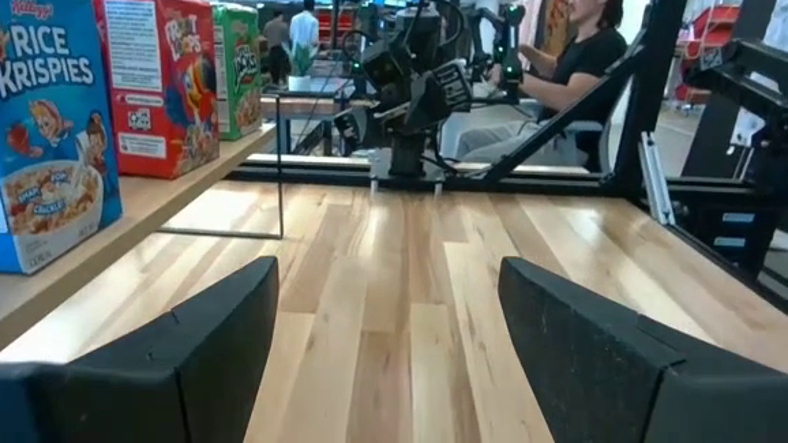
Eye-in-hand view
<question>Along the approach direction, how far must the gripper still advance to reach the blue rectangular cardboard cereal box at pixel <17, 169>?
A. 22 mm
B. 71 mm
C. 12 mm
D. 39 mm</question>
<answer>B</answer>
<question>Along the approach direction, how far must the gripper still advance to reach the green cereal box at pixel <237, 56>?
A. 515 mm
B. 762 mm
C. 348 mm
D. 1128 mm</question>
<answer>C</answer>
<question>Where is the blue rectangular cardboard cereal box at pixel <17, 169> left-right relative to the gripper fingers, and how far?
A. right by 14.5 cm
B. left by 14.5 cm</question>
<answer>B</answer>
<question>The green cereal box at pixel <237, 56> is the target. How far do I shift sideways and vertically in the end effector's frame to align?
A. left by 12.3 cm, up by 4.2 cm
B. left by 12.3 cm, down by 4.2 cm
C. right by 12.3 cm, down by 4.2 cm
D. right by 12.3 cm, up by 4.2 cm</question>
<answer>A</answer>
